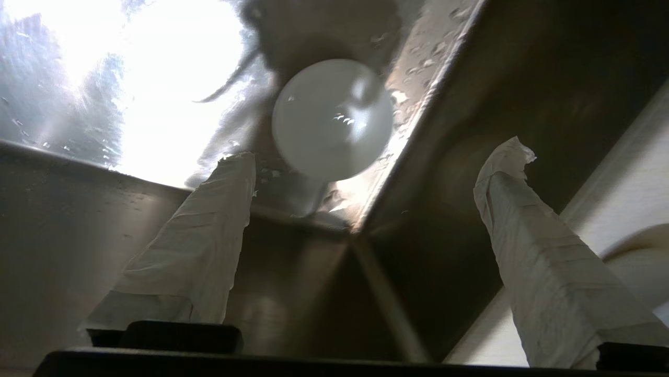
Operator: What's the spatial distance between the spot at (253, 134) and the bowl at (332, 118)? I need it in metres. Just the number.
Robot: 0.086
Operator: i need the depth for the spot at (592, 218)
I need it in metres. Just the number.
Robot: 0.223
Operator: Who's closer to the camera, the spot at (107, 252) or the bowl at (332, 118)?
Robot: spot at (107, 252)
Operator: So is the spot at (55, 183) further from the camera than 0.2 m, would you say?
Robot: yes
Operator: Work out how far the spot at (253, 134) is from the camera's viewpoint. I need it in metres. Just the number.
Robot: 0.358
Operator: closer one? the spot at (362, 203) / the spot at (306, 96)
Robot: spot at (306, 96)
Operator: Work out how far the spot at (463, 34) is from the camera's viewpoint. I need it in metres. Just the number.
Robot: 0.355
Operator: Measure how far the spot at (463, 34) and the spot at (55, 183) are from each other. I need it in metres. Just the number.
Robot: 0.428
